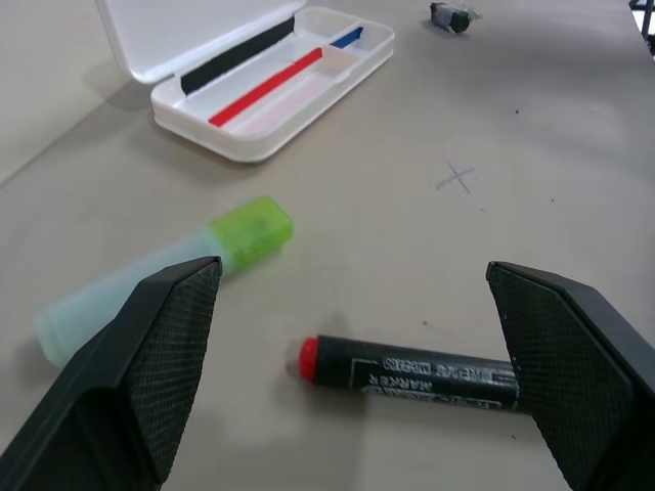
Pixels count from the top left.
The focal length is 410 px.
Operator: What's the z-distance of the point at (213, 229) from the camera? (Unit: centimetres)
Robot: 19.3 centimetres
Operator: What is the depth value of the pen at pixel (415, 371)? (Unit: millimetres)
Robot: 160 millimetres
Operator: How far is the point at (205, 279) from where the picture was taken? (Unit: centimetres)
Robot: 9.2 centimetres
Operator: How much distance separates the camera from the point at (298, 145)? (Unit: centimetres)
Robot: 25.5 centimetres
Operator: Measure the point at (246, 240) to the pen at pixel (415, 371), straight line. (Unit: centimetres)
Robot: 9.6 centimetres
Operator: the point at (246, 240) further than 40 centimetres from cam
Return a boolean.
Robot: false
